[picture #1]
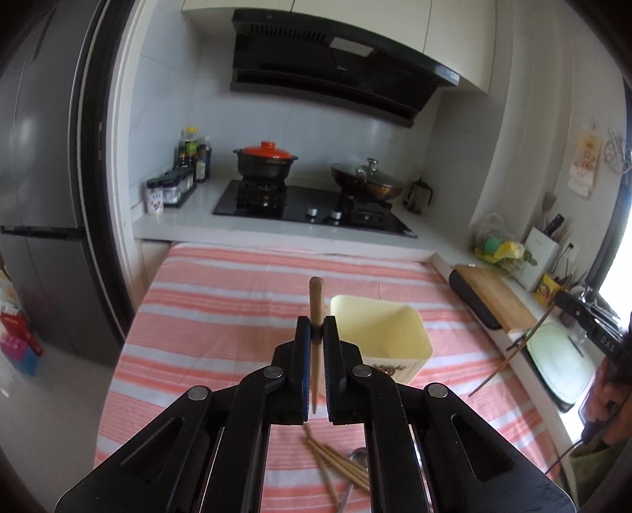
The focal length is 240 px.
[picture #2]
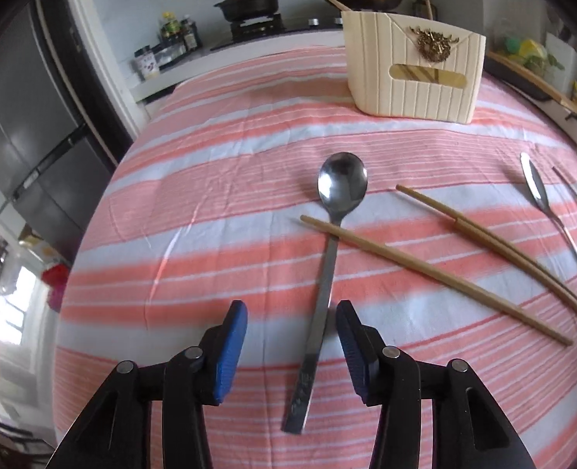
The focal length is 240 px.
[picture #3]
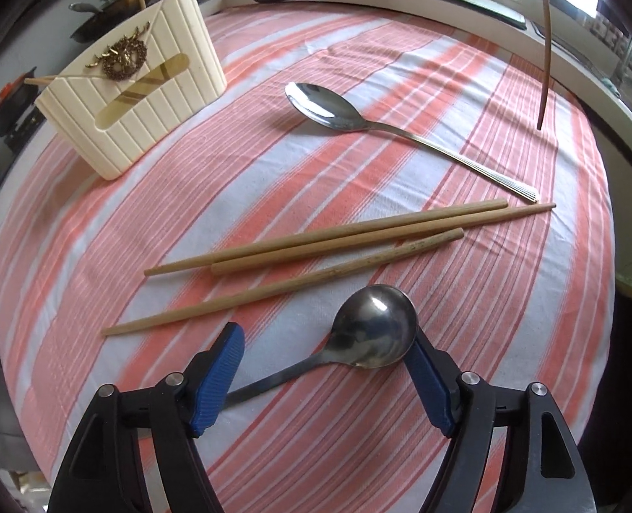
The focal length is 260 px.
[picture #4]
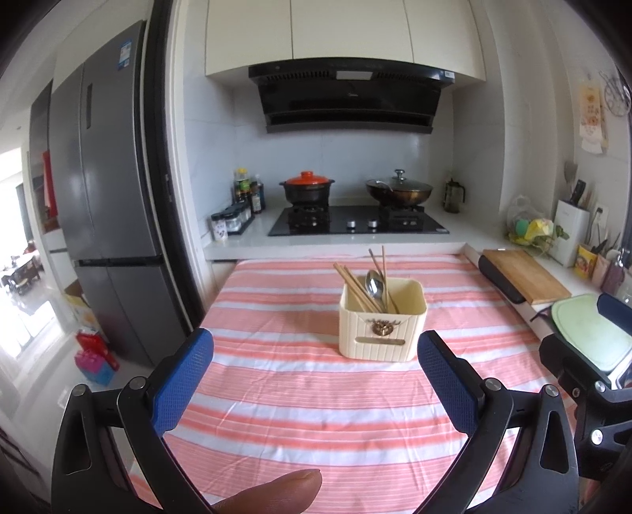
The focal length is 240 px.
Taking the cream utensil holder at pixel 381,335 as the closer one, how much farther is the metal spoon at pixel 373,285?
7.3 centimetres farther.
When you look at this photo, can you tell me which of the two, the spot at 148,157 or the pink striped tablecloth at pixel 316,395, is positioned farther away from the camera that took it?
I'd go with the spot at 148,157.
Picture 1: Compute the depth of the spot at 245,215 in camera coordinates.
Estimated at 75.1 centimetres.
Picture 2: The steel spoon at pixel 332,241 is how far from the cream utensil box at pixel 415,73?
Looks like 20.8 centimetres.
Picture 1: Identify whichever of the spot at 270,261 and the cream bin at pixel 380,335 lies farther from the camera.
The spot at 270,261 is farther.
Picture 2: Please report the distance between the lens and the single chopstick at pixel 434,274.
About 12.2 centimetres from the camera.
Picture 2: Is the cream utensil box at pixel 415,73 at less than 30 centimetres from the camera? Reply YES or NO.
YES
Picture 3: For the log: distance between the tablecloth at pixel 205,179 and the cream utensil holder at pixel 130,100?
That's roughly 11.1 centimetres.
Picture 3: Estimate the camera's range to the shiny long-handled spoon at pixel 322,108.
I'd say 16.5 centimetres.
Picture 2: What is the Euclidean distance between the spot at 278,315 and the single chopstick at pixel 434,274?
Just about 9.5 centimetres.
